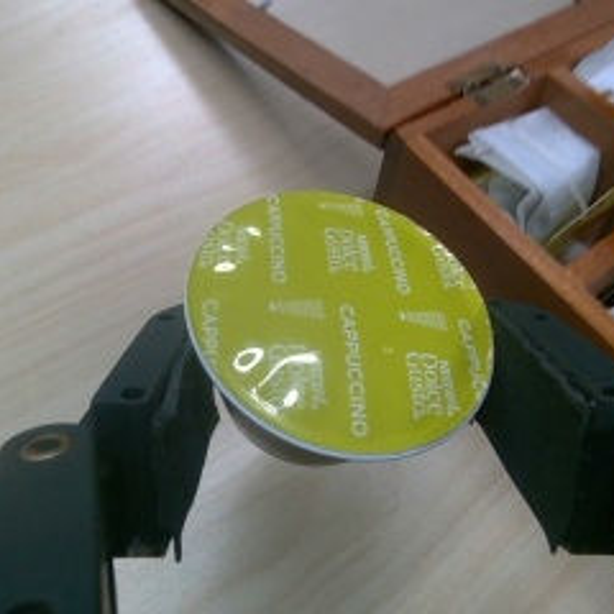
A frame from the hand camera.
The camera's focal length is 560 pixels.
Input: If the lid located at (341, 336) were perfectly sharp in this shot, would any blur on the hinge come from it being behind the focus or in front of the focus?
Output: behind the focus
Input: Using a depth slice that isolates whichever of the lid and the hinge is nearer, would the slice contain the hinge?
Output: no
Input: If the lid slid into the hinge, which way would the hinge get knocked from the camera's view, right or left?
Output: right
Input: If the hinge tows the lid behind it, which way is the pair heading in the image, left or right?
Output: right
